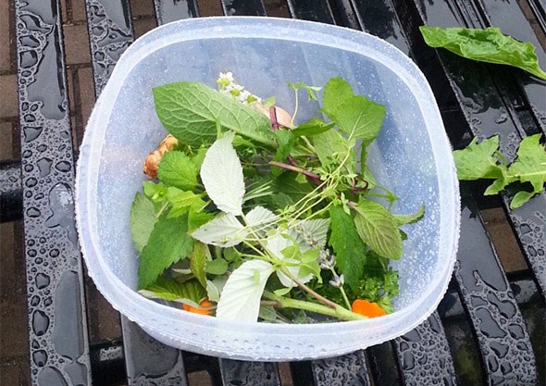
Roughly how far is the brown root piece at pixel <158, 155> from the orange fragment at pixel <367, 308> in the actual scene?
13 centimetres

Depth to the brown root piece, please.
52 centimetres

